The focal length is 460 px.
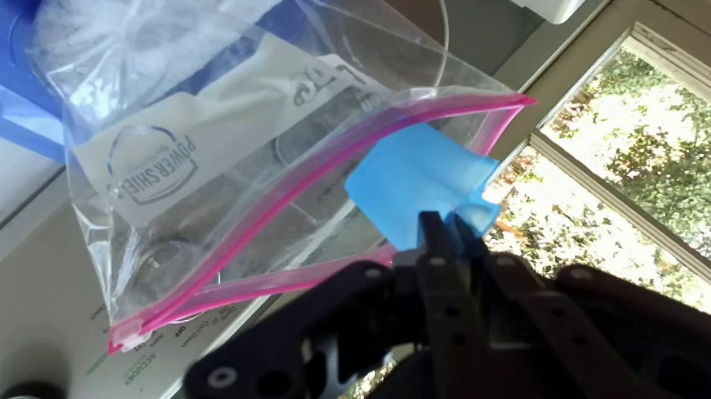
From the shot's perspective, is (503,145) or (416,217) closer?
(416,217)

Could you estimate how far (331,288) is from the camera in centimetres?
11.3

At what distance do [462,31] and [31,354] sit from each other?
0.599m

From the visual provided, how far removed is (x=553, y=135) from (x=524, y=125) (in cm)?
8.4

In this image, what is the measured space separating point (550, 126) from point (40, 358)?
28.54 inches

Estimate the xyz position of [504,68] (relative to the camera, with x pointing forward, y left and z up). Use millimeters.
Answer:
(685, -225, 199)

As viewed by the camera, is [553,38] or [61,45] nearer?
[61,45]

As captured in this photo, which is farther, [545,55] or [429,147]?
[545,55]

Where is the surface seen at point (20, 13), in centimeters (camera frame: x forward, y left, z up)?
(25.1, 18.3, 10.2)

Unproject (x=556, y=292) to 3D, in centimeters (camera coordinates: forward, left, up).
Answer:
(10.5, -4.6, -2.1)

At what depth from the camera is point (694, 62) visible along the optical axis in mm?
706

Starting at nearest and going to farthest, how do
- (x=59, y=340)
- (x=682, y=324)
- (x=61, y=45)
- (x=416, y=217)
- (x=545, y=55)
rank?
1. (x=682, y=324)
2. (x=416, y=217)
3. (x=61, y=45)
4. (x=59, y=340)
5. (x=545, y=55)

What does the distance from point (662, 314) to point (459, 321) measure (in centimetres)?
4.9

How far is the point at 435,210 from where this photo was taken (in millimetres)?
169

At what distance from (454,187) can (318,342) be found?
0.094 metres

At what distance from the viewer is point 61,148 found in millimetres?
286

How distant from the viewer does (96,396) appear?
0.389m

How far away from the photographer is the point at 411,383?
85 millimetres

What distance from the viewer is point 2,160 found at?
1.064 feet

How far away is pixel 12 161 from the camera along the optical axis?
33.1cm

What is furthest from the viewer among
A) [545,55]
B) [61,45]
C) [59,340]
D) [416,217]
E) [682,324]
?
[545,55]

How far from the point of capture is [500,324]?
0.114m

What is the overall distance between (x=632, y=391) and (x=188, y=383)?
0.074 m
